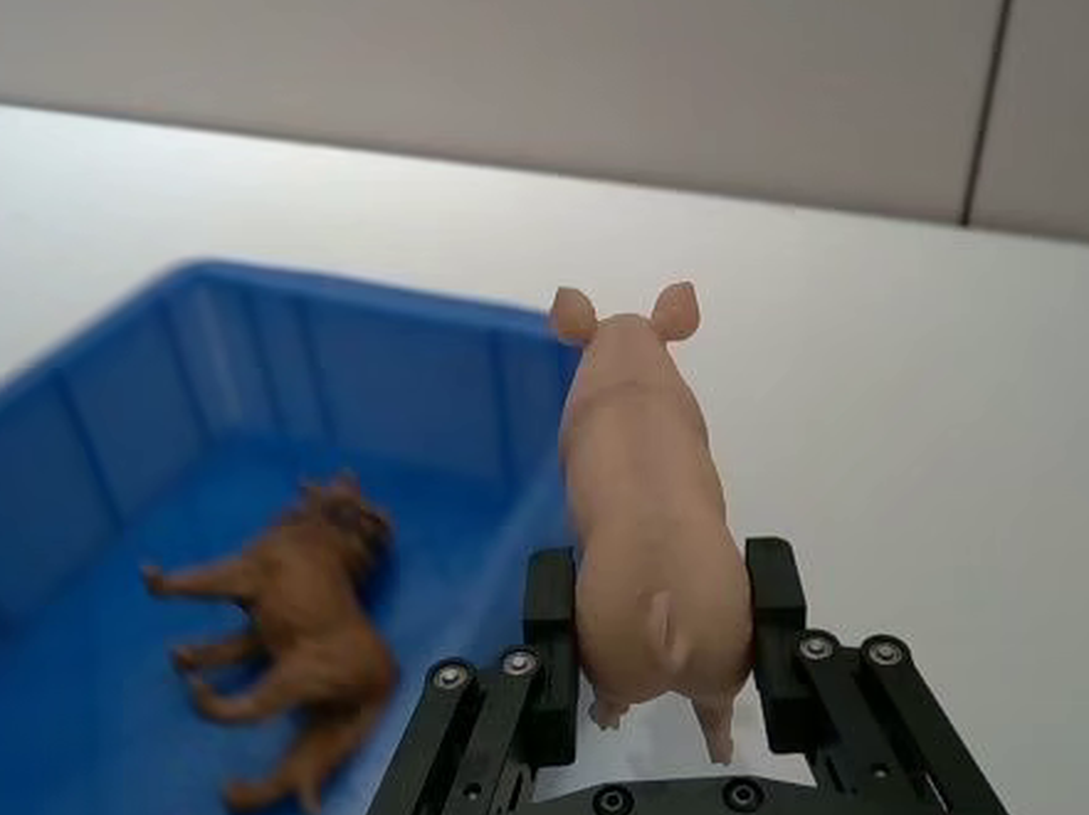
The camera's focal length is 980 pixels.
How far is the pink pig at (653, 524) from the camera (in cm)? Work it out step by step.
Actual size ≈ 2.6 cm
Opposite edges: (576, 533), (726, 517)
Size in pixels = √((726 - 576)² + (533 - 517)²) = 151 px
Distance from the camera = focal length × actual size / size in pixels = 980 × 2.6 / 151 = 16.9 cm
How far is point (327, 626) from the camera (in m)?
0.270
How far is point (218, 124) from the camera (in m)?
0.653
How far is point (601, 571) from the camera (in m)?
0.161
